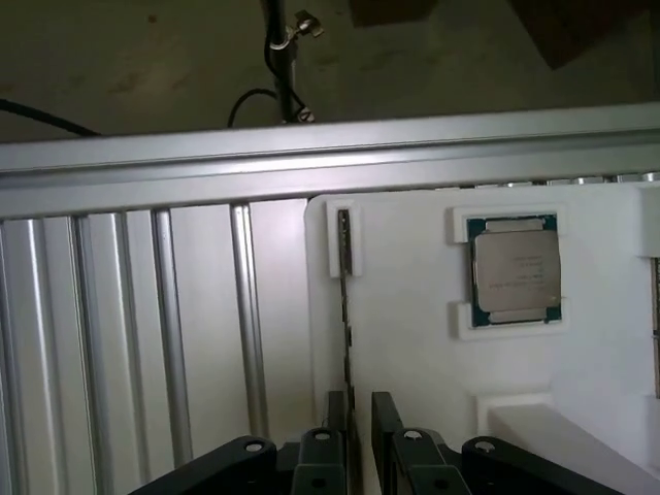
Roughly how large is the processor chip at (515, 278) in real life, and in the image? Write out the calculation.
Physical size ≈ 5.1 cm
Edge pixels: (512, 218), (518, 322)
Size in the image = √((518 - 512)² + (322 - 218)²) = 104 px
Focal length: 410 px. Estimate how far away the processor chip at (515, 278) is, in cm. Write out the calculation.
Depth = focal length × physical size / size in the image = 410 × 5.1 / 104 = 20.1 cm
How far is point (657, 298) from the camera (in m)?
0.211
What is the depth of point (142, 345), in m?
0.205
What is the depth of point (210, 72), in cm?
104.6
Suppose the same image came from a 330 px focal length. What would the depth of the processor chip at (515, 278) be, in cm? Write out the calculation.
Depth = focal length × physical size / size in the image = 330 × 5.1 / 104 = 16.2 cm
